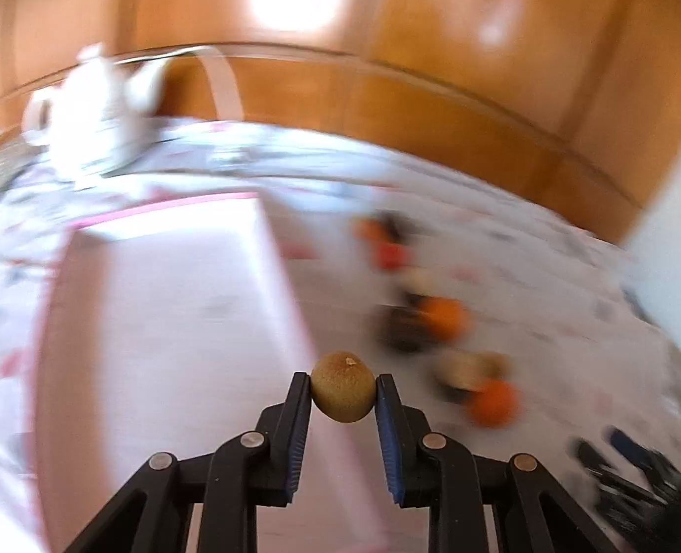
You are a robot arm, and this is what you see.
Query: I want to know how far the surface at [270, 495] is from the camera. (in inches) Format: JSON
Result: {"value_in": 2.2}
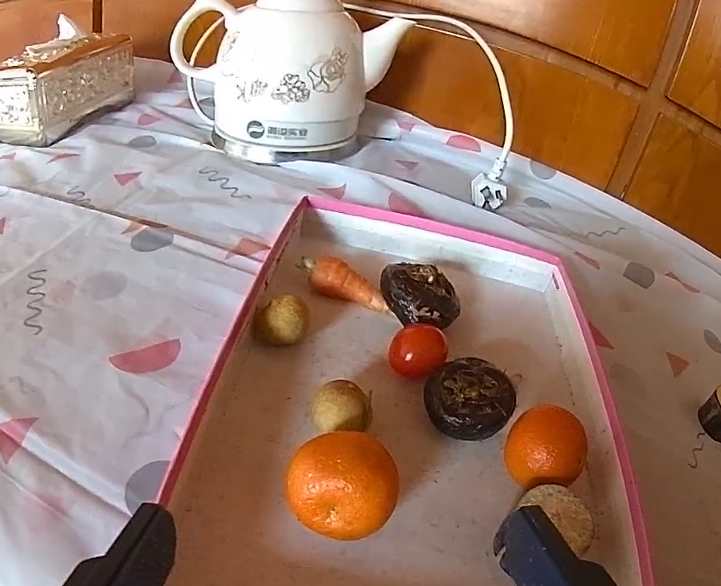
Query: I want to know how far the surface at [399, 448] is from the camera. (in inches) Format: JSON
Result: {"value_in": 8.3}
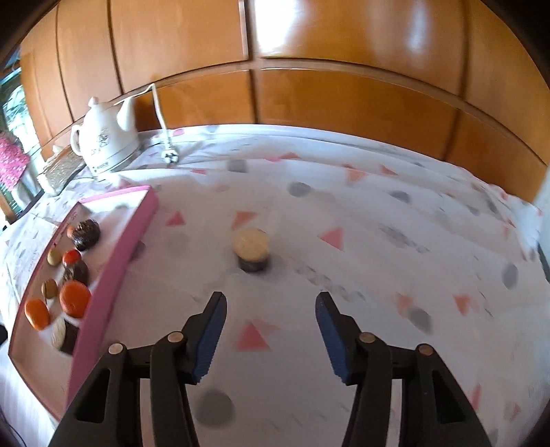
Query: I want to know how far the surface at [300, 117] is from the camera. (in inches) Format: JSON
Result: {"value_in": 13.4}
